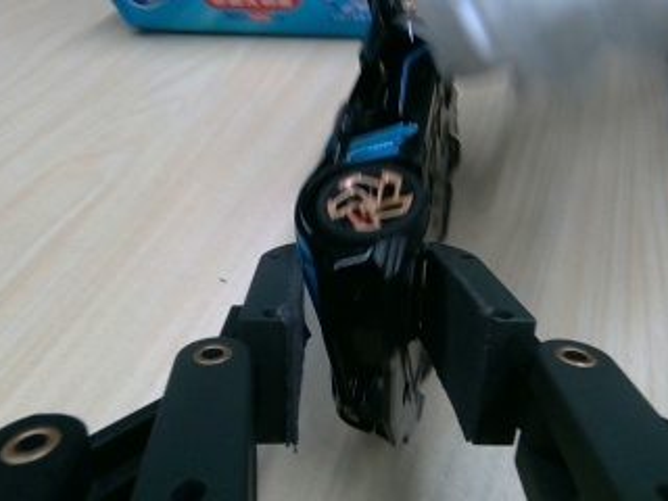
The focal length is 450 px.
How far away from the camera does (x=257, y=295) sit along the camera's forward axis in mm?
78

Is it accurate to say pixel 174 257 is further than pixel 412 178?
Yes

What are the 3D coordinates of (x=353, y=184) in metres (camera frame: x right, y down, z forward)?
(0.004, -0.013, 0.091)

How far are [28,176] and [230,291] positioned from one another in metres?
0.125

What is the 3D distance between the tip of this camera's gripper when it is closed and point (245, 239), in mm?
74

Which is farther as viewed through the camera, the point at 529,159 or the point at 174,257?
the point at 529,159

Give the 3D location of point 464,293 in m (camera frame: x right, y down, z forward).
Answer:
(0.023, 0.007, 0.080)

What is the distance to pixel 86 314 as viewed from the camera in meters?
0.154

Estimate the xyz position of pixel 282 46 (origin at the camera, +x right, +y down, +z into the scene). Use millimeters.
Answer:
(-31, -122, 271)

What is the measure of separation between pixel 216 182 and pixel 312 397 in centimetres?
10.7

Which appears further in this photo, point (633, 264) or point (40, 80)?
point (40, 80)

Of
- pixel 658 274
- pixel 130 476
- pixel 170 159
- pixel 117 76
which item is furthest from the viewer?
pixel 117 76

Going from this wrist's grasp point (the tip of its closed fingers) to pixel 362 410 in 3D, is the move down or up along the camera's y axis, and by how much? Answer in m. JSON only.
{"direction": "down", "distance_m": 0.023}

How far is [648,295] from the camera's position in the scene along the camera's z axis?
0.149 meters

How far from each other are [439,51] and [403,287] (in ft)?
0.219

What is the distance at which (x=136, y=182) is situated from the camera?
7.82 inches

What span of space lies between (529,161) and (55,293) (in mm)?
194

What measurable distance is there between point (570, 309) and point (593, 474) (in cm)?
10.7

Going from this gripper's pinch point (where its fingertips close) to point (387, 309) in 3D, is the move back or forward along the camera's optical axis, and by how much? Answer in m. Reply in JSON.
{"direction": "back", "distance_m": 0.032}

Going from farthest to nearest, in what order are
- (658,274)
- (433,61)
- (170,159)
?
(170,159), (658,274), (433,61)

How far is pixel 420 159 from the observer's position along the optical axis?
0.322 ft

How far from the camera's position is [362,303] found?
8.1 centimetres

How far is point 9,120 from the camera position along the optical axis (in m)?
0.237

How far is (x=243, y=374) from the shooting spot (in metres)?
0.064

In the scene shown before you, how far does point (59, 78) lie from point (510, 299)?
0.949ft

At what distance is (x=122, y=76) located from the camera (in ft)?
0.853

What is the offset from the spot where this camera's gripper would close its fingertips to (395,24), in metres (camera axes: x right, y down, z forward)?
(0.008, -0.065, 0.002)
